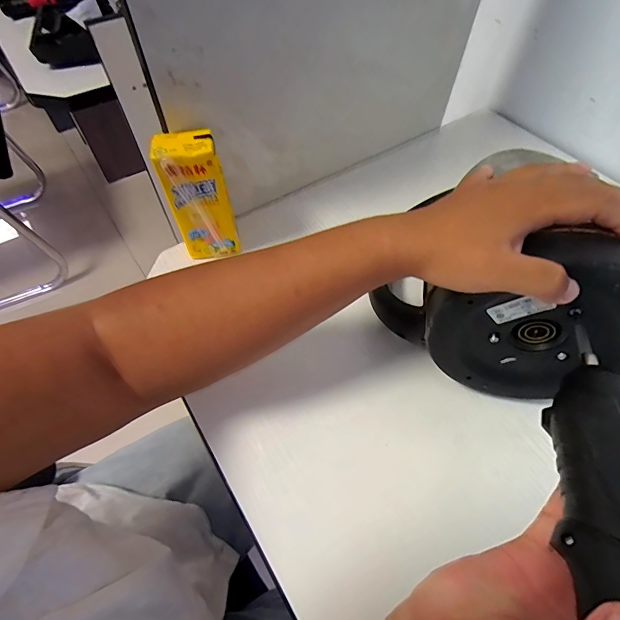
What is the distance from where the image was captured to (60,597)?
205 mm

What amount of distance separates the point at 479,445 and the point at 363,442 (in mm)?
97

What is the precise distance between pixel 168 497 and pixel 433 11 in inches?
23.98

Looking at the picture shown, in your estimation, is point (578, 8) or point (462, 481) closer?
point (462, 481)

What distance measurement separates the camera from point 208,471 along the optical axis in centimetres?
47.2

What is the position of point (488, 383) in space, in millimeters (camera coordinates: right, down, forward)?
(149, 62, 317)

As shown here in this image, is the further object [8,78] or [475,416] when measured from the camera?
[8,78]

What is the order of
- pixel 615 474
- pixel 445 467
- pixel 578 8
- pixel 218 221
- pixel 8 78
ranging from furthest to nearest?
pixel 8 78
pixel 578 8
pixel 218 221
pixel 445 467
pixel 615 474

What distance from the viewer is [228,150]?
400mm

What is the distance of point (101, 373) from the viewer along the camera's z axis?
9.42 inches

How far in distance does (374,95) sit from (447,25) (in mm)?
105

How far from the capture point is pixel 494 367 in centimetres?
30.6

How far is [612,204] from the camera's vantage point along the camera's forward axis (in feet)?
0.71

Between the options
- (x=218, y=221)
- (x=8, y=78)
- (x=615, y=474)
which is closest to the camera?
(x=615, y=474)

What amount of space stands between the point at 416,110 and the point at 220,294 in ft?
1.38

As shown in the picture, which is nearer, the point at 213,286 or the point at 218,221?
the point at 213,286

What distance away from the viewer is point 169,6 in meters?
0.27

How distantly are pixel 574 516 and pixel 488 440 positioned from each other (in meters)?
0.15

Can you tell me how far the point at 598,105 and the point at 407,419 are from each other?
47.5 centimetres

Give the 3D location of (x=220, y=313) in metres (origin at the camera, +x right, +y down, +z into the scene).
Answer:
(-0.057, 0.002, 0.240)

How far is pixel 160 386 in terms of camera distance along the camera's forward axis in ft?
0.85

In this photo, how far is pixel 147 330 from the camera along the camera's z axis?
24.0 centimetres

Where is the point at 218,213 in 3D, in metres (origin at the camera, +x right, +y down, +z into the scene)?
(-0.093, -0.099, 0.387)
